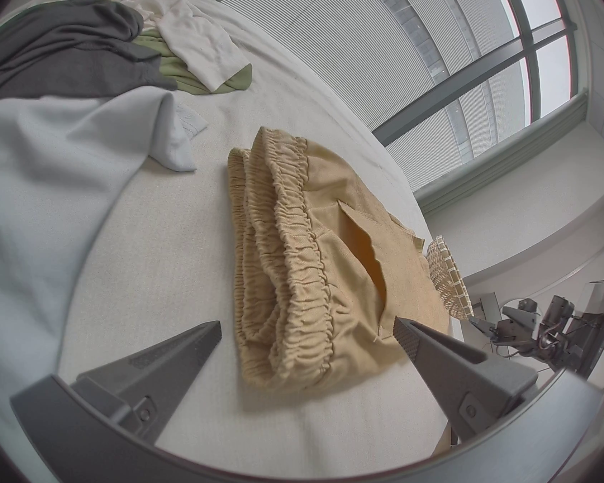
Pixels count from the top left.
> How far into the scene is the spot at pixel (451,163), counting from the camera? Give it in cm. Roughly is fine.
Close to 129 centimeters.
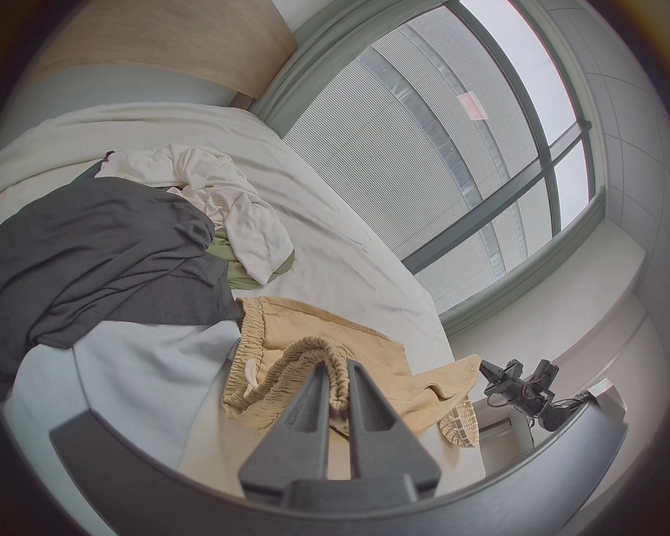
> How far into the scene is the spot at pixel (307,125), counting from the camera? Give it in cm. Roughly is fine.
Close to 92 centimeters.
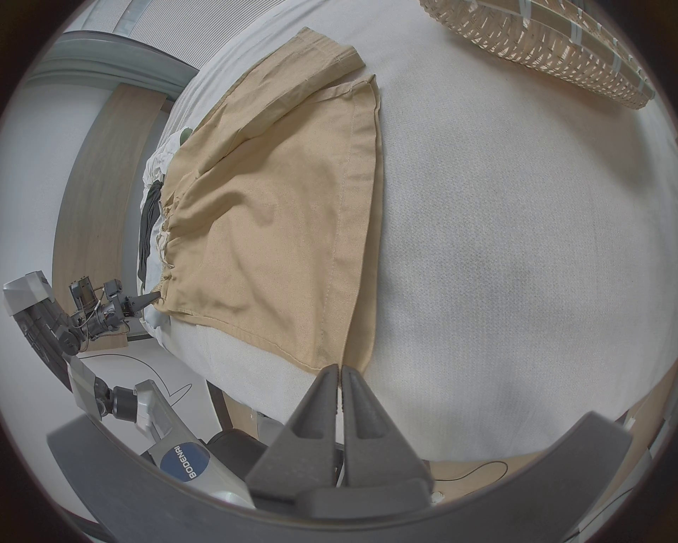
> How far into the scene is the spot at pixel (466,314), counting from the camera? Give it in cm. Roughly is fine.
Close to 10 centimeters.
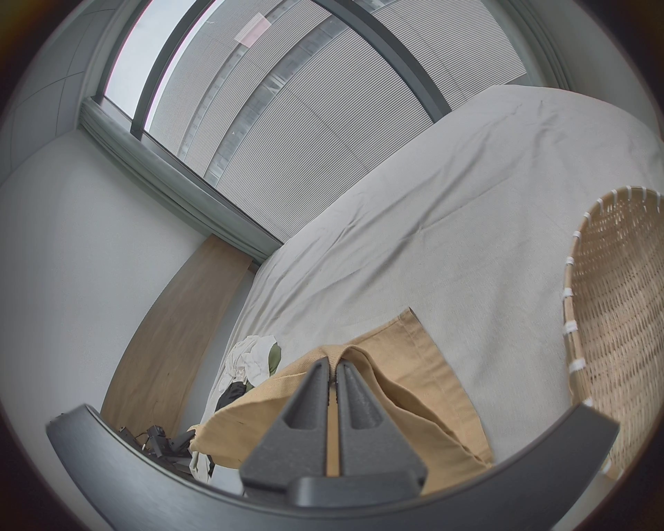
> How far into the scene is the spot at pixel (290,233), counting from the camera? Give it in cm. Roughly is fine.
Close to 131 centimeters.
